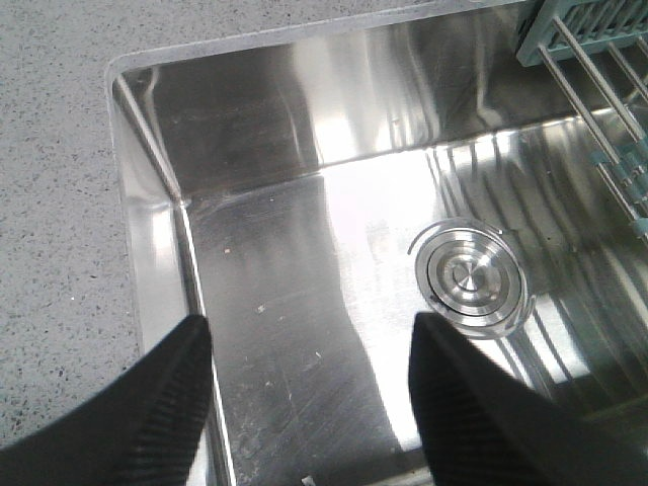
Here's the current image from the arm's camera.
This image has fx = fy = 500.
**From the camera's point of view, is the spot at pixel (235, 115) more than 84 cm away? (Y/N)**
N

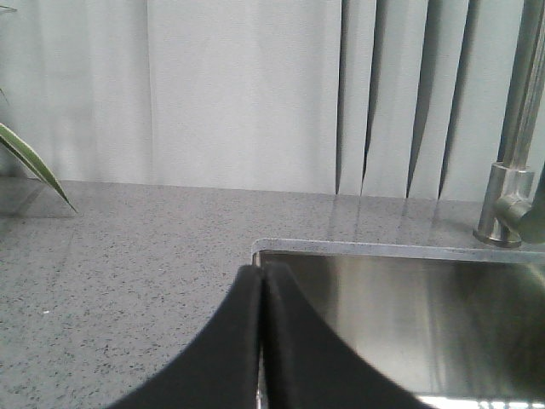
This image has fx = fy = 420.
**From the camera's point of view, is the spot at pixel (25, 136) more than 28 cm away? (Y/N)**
Y

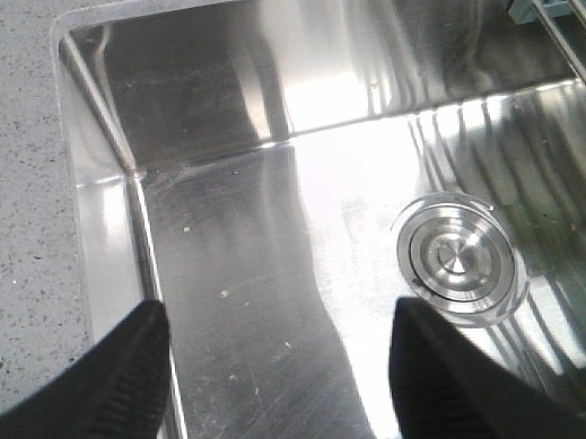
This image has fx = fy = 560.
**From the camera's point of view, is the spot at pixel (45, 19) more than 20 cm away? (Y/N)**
Y

